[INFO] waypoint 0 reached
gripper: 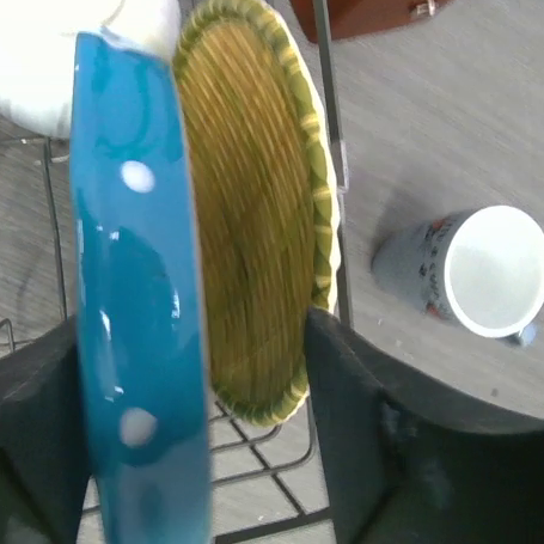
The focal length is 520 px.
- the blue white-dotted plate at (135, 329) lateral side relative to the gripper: left
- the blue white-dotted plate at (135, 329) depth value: 10.4 centimeters
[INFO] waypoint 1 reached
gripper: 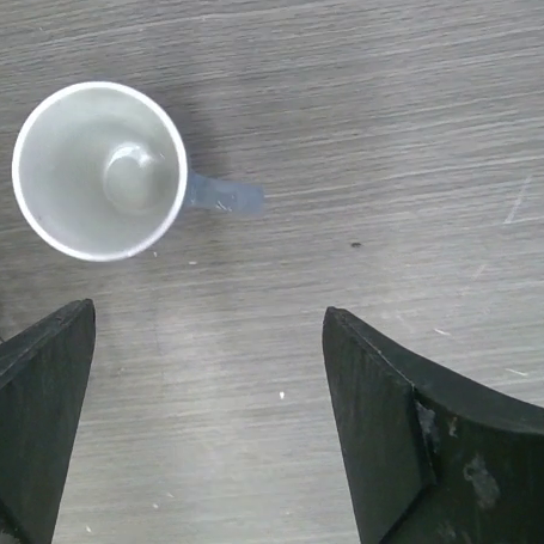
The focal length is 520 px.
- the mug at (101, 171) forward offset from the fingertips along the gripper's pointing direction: 13.0 centimeters
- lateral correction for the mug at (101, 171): left
